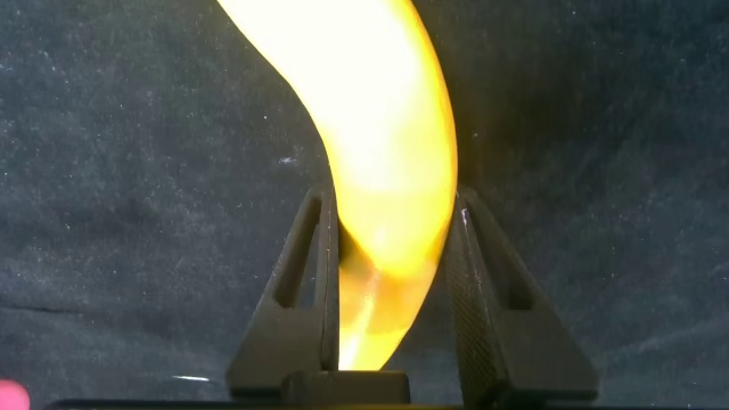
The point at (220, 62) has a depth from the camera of 4 inches.
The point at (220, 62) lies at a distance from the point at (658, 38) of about 5 inches.
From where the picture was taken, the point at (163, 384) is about 7 inches away.
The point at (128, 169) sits 5 inches from the camera.
